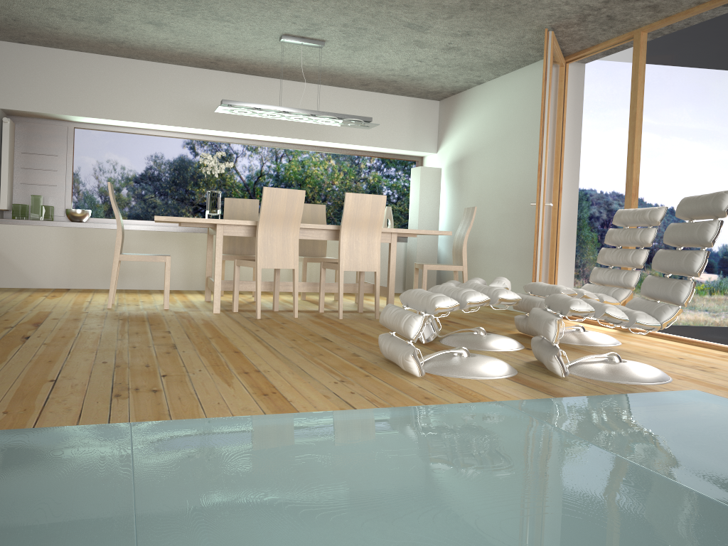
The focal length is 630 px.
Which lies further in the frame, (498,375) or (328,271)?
(328,271)

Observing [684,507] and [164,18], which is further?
[164,18]

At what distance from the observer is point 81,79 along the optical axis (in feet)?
21.4

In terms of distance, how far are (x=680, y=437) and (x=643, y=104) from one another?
3553 mm

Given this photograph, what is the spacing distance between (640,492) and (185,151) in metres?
6.55

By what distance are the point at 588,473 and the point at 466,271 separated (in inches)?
170

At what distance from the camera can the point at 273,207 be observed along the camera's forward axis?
4.87 meters

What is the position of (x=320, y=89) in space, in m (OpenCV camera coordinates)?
(-0.51, -1.94, 7.43)

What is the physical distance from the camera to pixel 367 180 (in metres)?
8.15

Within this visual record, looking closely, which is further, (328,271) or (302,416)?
(328,271)

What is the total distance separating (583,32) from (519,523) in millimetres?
4730

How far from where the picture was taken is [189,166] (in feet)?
24.1

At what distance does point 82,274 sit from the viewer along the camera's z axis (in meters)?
6.58

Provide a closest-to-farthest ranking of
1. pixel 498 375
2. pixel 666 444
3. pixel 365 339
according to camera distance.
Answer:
pixel 666 444, pixel 498 375, pixel 365 339

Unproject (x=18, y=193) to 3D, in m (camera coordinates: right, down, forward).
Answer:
(-3.65, -0.65, 6.67)

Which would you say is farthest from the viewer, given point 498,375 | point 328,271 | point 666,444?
point 328,271

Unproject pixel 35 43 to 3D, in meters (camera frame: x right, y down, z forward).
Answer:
(-3.27, -2.10, 6.28)

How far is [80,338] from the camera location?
364 cm

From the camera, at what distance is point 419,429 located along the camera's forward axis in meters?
2.17

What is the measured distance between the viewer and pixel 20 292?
5959mm

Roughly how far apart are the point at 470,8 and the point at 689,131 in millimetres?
1861

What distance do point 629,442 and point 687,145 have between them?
3244 millimetres

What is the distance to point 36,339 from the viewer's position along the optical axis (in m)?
3.55
